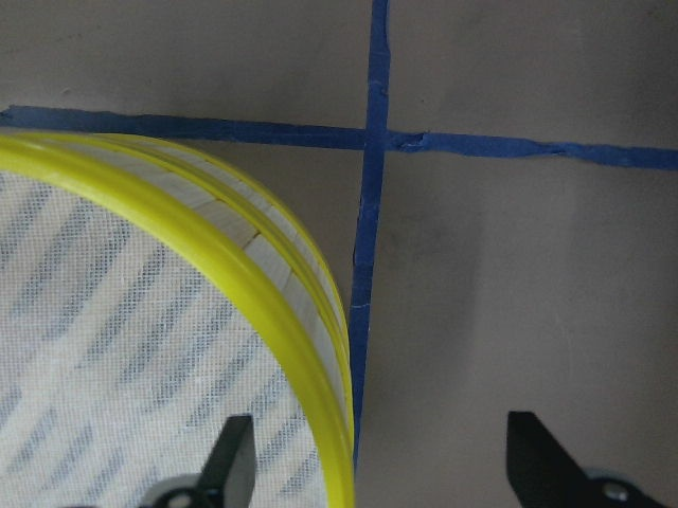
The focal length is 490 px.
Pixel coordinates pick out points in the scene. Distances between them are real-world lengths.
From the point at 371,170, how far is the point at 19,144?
0.147 meters

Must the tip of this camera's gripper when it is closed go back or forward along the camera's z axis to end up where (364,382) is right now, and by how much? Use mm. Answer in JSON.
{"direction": "forward", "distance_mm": 102}

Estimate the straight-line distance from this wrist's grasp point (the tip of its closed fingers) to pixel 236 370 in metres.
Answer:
0.051

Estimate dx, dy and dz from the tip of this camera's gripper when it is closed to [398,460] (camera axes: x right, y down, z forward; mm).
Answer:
(20, 57, 113)

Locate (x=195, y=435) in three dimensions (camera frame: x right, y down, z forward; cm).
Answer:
(-5.1, 6.3, 17.1)

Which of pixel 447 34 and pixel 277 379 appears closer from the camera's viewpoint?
pixel 277 379

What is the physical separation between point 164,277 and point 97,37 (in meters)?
0.136

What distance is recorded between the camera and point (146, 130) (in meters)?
0.233

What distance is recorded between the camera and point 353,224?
244 millimetres

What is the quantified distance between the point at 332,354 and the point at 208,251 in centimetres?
5.3

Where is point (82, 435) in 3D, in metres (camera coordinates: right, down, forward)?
(-0.090, 0.063, 0.171)

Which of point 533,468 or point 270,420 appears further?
point 270,420

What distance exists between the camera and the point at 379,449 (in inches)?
10.67

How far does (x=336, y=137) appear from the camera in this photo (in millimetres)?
235

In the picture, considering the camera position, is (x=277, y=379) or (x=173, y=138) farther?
(x=173, y=138)

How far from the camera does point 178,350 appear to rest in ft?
0.538

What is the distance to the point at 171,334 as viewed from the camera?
16.2cm

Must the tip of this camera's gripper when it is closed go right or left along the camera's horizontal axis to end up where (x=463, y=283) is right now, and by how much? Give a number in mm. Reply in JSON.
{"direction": "right", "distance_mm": 51}

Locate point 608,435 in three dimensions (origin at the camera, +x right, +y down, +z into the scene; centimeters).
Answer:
(14.8, 10.1, 27.2)

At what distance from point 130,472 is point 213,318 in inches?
2.63

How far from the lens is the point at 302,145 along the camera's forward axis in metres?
0.235

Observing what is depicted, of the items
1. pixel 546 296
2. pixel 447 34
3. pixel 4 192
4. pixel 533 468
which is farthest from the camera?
pixel 546 296

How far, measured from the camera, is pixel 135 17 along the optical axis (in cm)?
22.2

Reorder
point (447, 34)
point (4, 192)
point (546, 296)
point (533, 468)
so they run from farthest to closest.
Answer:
point (546, 296), point (447, 34), point (4, 192), point (533, 468)

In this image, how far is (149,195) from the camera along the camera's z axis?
0.411 feet

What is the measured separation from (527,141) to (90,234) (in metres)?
0.193

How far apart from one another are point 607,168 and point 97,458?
0.830 feet
